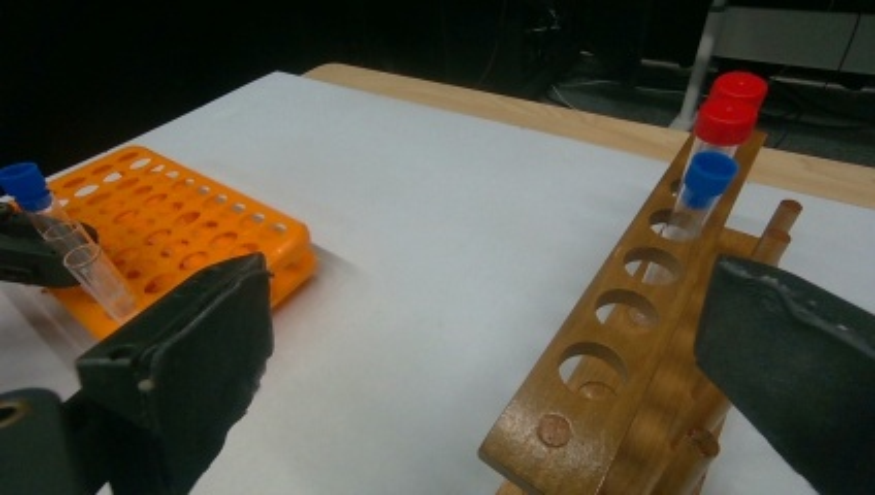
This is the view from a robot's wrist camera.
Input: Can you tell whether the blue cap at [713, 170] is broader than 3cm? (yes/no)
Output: no
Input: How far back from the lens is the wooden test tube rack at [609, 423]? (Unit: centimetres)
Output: 13.8cm
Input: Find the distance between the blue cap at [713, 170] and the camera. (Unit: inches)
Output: 6.9in
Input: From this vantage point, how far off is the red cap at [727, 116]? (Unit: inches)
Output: 7.1in
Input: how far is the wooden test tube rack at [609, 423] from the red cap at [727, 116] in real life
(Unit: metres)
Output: 0.131m
